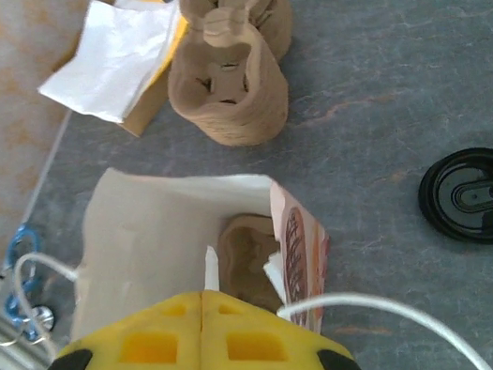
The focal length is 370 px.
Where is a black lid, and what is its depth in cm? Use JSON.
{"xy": [462, 195], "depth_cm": 35.5}
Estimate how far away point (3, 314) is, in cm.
61.7
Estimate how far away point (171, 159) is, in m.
0.549
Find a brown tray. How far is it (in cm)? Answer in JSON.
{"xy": [246, 251], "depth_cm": 41.7}
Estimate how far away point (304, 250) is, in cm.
25.3
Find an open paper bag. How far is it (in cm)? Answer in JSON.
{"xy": [153, 232], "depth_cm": 29.3}
